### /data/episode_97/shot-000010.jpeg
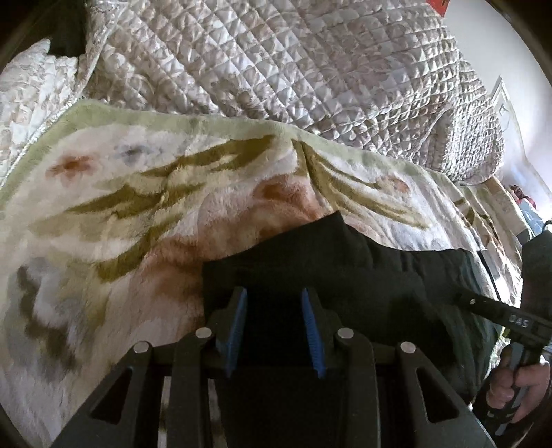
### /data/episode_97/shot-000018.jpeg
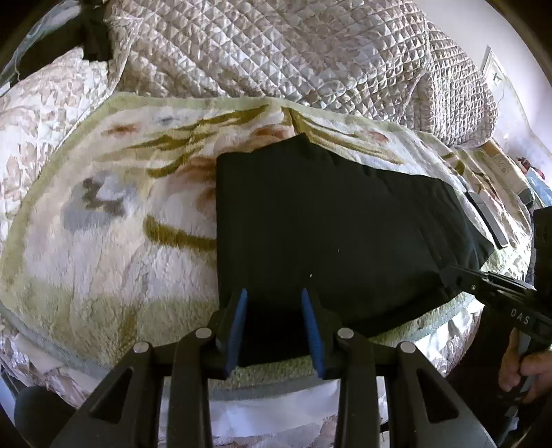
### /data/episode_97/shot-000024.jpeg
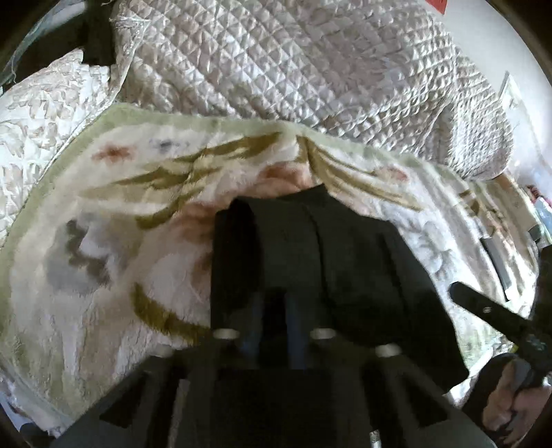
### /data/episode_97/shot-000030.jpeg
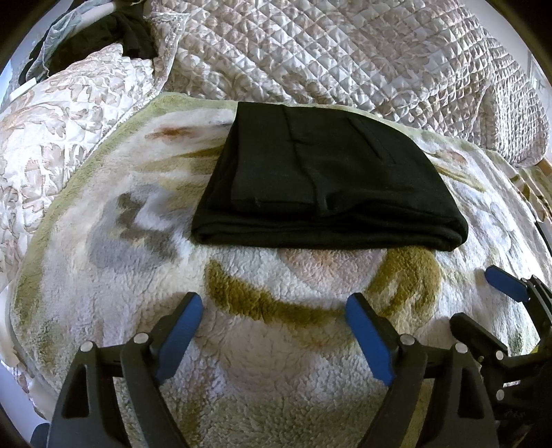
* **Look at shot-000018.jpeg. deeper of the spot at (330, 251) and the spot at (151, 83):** the spot at (151, 83)
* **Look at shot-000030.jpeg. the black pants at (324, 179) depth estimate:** 5.1 in
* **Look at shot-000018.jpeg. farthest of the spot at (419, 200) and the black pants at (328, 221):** the spot at (419, 200)
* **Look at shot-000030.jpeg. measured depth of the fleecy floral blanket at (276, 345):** 3.8 in
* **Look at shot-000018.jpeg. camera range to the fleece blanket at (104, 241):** 5.4 in
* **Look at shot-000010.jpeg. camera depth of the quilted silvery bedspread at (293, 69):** 11.6 in
